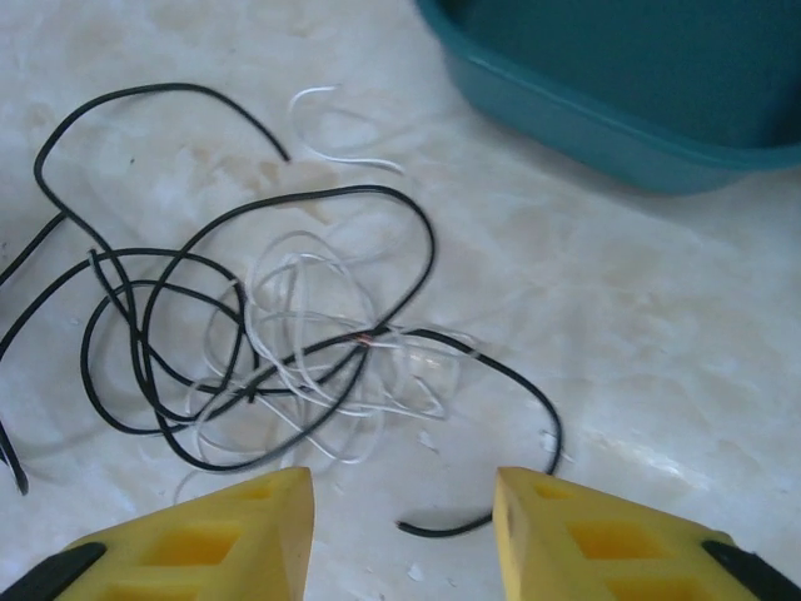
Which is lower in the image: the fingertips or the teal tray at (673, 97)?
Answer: The fingertips are lower in the image.
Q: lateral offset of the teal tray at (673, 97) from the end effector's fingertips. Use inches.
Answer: 4.5 inches right or so.
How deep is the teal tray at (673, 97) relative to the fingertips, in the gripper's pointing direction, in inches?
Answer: Roughly 6.1 inches ahead of the tips.
